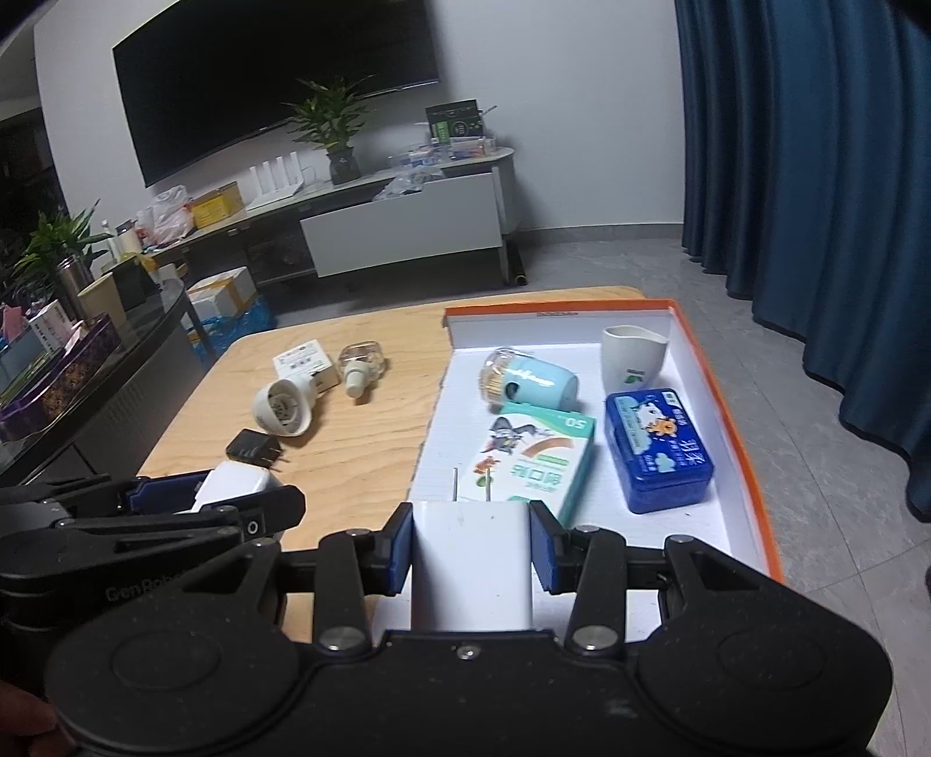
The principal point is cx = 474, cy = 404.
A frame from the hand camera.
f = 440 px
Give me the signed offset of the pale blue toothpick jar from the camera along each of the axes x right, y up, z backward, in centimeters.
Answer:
(4.4, 2.0, -32.4)
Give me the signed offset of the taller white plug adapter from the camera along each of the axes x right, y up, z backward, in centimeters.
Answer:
(0.0, -4.5, -12.1)
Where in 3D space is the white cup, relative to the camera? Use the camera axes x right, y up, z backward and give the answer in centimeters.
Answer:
(12.6, 3.8, -31.2)
